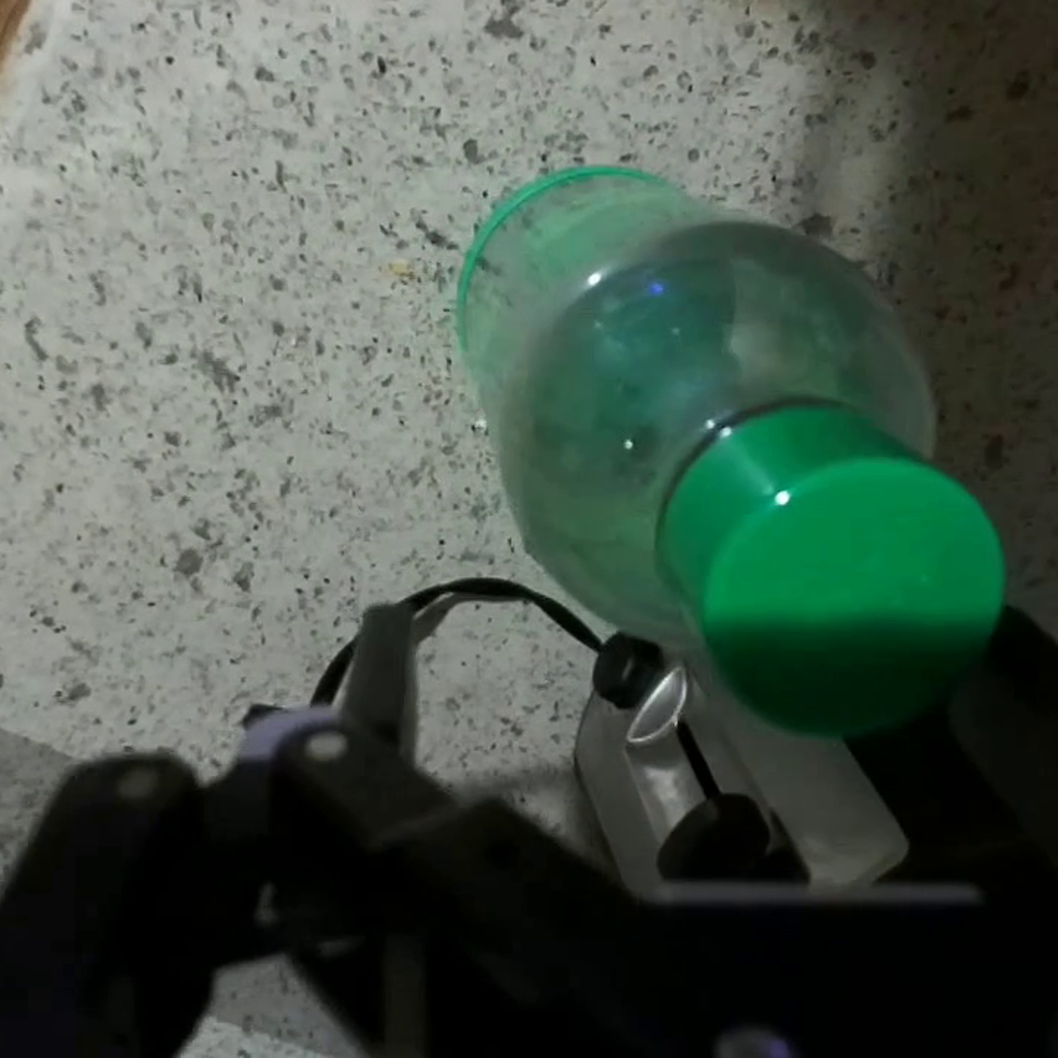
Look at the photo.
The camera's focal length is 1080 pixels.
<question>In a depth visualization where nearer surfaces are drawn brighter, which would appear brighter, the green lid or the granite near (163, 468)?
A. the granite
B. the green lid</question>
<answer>B</answer>
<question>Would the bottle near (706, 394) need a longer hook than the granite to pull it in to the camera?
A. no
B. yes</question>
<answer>A</answer>
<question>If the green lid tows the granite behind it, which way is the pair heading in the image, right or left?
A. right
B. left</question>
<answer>A</answer>
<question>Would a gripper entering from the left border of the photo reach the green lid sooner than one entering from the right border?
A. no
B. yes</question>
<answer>A</answer>
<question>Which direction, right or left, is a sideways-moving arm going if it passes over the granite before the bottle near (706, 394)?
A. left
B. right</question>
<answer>B</answer>
